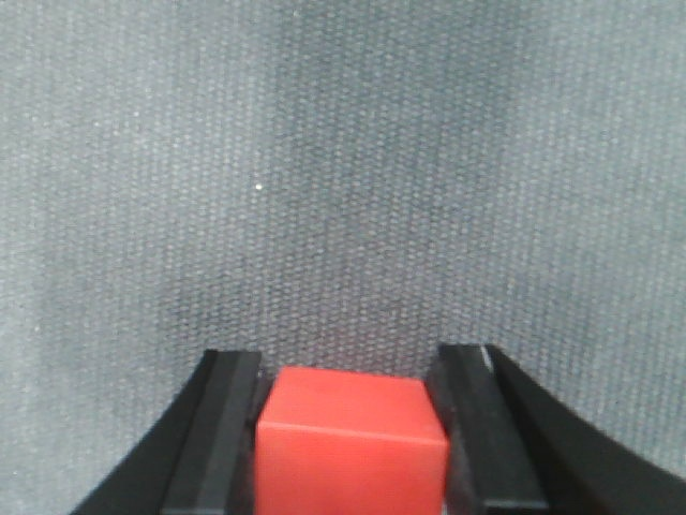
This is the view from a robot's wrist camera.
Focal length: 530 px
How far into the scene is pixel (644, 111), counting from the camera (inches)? 4.5 inches
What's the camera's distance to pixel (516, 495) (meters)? 0.072 meters
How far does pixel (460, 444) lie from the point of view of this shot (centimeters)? 8.4 centimeters
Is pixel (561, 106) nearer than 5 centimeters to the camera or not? no
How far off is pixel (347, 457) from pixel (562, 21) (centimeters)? 9.8 centimeters
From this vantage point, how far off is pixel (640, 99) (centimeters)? 11.5 centimeters
